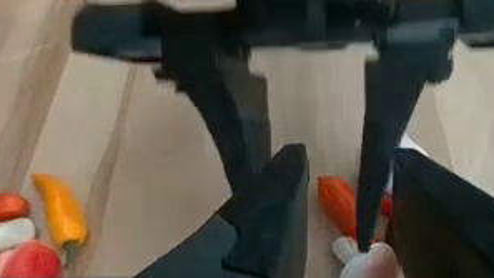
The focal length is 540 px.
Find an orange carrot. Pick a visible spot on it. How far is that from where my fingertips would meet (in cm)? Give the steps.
Where the fingertips would meet: pixel (353, 167), depth ~ 10.9 cm
Orange carrot: pixel (336, 192), depth ~ 27.4 cm
Forward = object depth - fingertip depth = 27.4 - 10.9 = 16.5 cm
Right of the fingertips ~ 0.7 cm
Down from the fingertips ~ 4.1 cm
Straight-line distance = sqrt(forward**2 + right**2 + down**2) = sqrt(16.5**2 + 0.7**2 + 4.1**2) = 17.0 cm
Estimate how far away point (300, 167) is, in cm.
9.4
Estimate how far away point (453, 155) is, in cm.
30.5
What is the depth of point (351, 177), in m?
0.29
